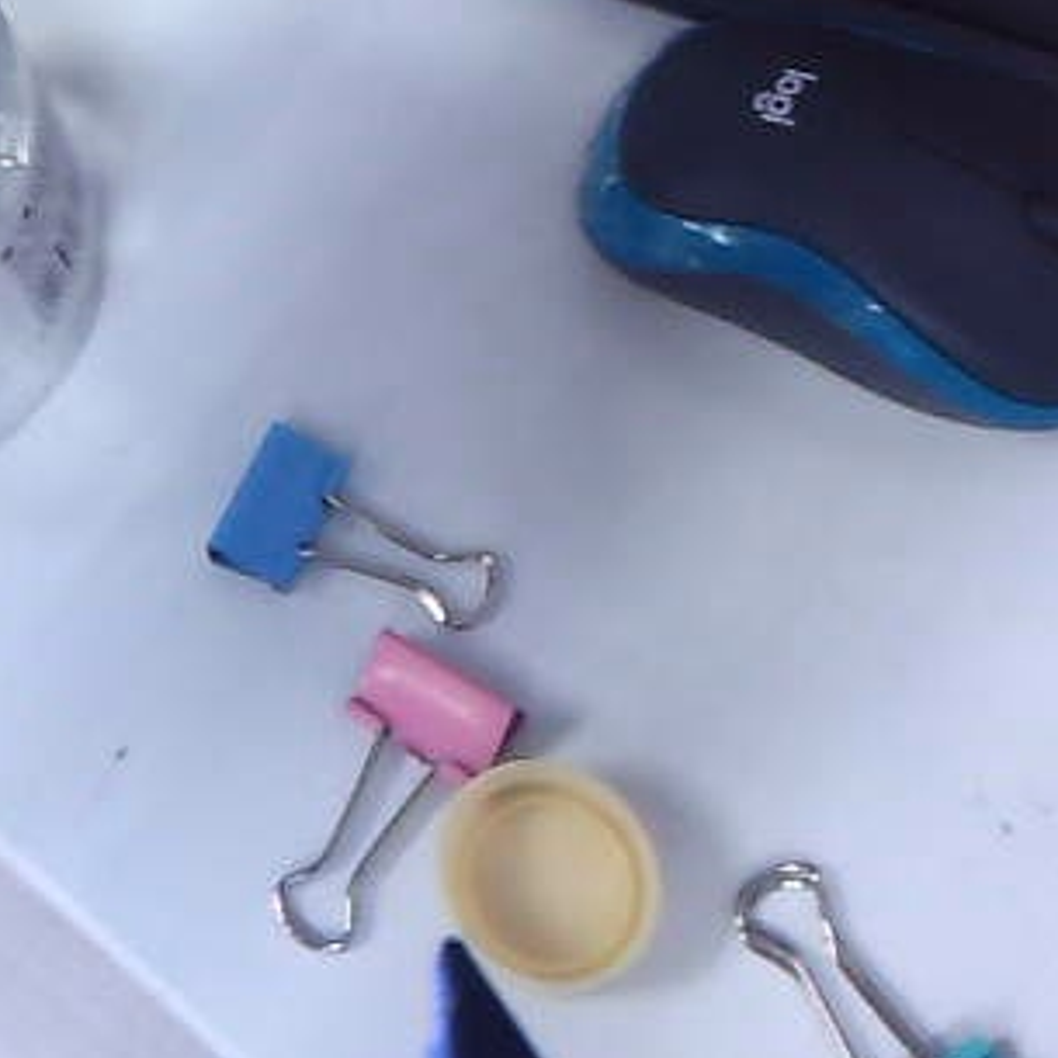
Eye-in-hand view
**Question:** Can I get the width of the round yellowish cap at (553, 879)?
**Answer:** 3.2cm

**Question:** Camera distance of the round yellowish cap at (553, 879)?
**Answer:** 24.1cm

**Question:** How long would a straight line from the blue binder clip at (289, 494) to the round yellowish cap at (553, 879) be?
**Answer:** 7.6cm

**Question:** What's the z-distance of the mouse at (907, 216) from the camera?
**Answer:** 25.0cm

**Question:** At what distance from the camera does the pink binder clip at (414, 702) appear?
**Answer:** 25.2cm

